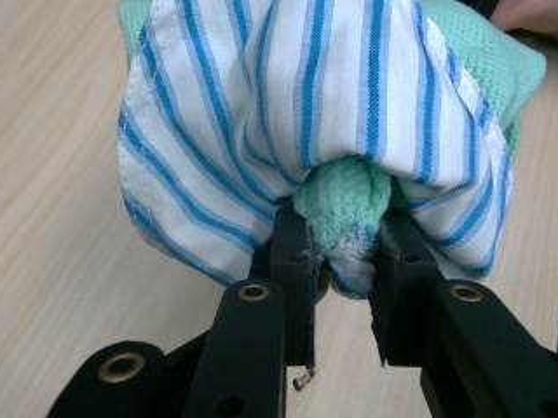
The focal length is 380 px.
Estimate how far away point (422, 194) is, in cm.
8.4
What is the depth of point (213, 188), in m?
0.096
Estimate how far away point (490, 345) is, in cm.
5.7
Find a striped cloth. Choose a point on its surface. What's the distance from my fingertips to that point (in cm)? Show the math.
Where the fingertips would meet: pixel (337, 230), depth ~ 11.2 cm
Striped cloth: pixel (279, 86), depth ~ 7.7 cm
Ahead = object depth - fingertip depth = 7.7 - 11.2 = -3.5 cm
Right of the fingertips ~ -1.5 cm
Down from the fingertips ~ -3.2 cm
Straight-line distance = sqrt(ahead**2 + right**2 + down**2) = sqrt((-3.5)**2 + (-1.5)**2 + (-3.2)**2) = 5.0 cm
